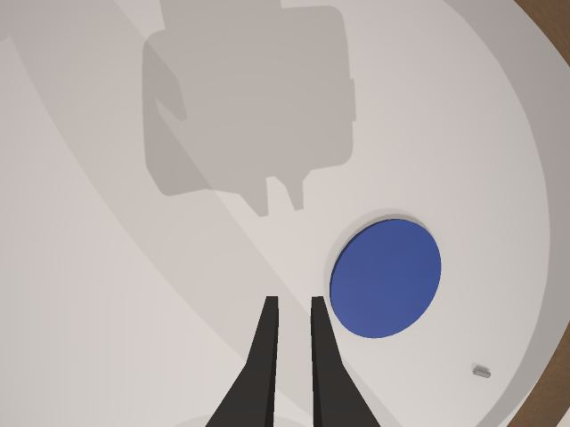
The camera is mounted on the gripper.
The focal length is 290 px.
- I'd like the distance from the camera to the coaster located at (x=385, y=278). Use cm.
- 18.2 centimetres.
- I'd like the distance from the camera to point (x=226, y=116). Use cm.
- 15.7 centimetres.
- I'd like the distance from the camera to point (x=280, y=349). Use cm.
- 18.2 centimetres.
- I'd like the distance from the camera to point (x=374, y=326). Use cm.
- 18.6 centimetres.
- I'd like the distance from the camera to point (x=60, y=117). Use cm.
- 13.9 centimetres.
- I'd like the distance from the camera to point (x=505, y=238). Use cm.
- 20.3 centimetres.
